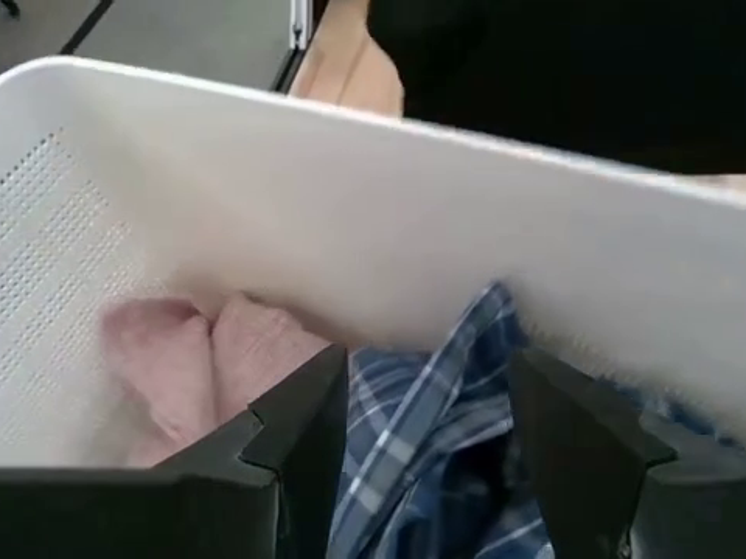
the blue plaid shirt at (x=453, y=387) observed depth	17.6 centimeters
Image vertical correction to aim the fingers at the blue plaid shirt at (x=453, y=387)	down
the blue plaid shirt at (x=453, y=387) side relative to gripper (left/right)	right
